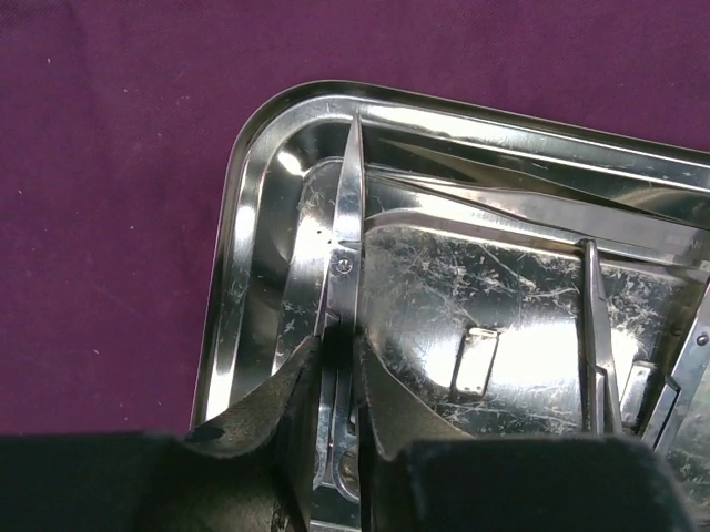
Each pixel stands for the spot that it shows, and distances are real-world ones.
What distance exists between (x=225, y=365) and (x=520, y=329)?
10.4 cm

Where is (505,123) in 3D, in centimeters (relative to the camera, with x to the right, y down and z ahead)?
(4.5, -4.6, 13.5)

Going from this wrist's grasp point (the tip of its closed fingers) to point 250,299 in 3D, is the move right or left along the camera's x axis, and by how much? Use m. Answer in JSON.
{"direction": "left", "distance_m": 0.031}

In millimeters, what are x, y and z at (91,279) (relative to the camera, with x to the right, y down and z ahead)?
(-96, 4, 153)

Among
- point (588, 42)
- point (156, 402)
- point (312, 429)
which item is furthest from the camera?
point (156, 402)

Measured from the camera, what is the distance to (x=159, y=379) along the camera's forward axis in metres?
0.16

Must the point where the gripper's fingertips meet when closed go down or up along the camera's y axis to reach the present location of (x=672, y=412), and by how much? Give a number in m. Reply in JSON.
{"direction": "down", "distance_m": 0.025}

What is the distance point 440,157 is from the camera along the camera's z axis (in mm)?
138

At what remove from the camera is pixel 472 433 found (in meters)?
0.15

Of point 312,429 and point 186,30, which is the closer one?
point 312,429

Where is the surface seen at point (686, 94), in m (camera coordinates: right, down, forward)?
(0.103, -0.056, 0.136)

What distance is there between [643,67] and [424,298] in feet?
0.33

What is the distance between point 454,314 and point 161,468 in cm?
12.5

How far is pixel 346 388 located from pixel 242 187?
7.6 centimetres

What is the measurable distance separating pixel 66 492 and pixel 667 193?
0.17 meters

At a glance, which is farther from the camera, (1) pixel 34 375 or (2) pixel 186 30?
(1) pixel 34 375

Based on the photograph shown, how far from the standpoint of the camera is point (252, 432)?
0.236 ft

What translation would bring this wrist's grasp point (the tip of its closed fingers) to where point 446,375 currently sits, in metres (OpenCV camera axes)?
(0.038, 0.013, 0.004)

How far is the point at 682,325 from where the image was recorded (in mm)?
144

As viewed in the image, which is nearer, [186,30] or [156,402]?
[186,30]

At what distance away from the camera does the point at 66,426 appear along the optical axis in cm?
16.2

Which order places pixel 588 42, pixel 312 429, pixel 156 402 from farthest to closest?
pixel 156 402, pixel 588 42, pixel 312 429

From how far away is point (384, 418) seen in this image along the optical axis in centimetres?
7.9

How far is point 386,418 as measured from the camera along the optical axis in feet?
0.26

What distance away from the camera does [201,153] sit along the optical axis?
0.473 ft

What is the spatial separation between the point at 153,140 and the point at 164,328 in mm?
65

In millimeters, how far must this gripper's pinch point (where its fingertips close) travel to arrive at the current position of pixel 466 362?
45
